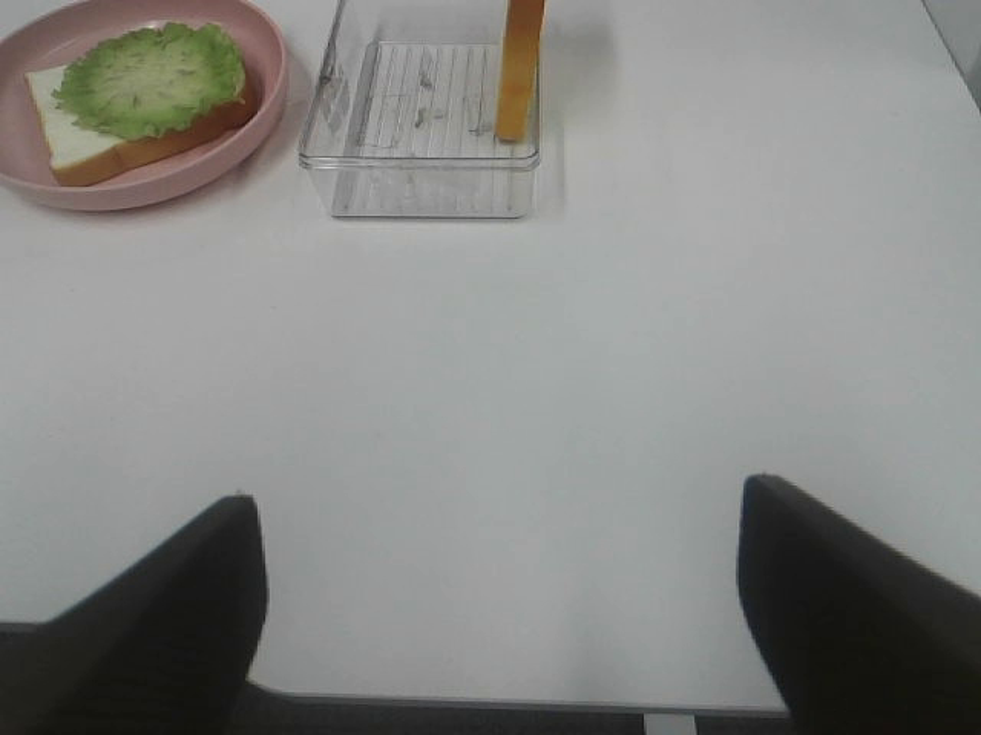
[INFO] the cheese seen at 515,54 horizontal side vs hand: Right.
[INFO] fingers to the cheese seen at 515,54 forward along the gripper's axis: 0.358 m.
